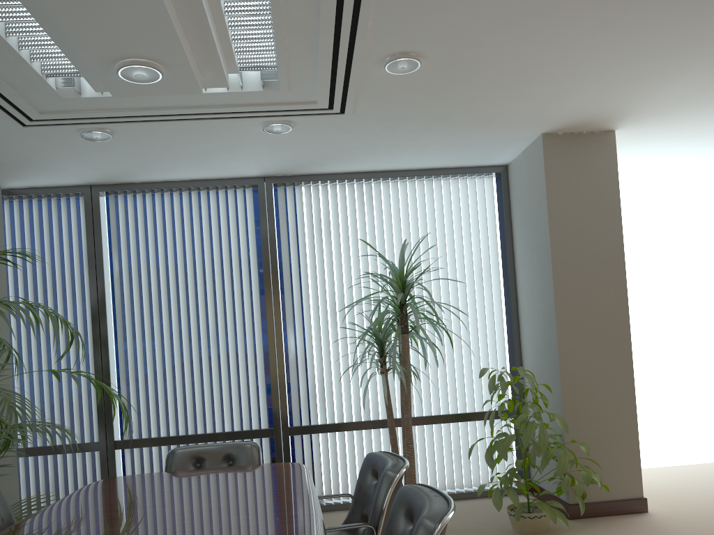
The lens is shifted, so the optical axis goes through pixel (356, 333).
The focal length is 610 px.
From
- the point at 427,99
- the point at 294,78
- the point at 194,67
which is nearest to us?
the point at 194,67

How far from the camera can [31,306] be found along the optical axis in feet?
11.7

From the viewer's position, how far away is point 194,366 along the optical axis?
5.56 meters

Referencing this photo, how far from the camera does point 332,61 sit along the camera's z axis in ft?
11.0

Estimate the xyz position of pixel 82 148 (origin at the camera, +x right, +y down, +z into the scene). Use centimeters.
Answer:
(-200, -134, 448)

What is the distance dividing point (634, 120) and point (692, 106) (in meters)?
0.38

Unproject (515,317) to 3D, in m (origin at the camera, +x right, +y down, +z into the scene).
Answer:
(1.46, -0.14, 5.67)

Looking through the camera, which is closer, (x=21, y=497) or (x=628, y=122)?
(x=628, y=122)

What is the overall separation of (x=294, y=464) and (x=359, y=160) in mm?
2702

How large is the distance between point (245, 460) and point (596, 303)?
2949 mm

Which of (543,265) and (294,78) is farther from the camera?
(543,265)

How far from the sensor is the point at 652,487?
5.57 metres

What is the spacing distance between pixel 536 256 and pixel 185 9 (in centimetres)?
345

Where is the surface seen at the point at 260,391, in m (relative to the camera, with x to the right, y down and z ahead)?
(-0.88, 0.53, 5.60)

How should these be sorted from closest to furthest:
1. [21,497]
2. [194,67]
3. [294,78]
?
[194,67], [294,78], [21,497]

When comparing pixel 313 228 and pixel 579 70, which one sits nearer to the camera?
pixel 579 70

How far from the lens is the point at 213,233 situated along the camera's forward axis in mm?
5605

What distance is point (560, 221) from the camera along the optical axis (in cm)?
485

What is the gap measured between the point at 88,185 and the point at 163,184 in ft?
2.13

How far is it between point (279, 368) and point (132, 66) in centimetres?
310

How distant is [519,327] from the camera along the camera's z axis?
18.6 ft

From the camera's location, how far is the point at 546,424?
4.72m

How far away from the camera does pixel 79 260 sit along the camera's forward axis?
5534 mm
